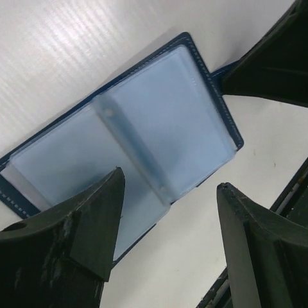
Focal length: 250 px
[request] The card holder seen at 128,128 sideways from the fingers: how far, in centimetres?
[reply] It's 2.9 cm left.
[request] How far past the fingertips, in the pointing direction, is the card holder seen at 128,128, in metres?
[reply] 0.040 m from the fingertips.
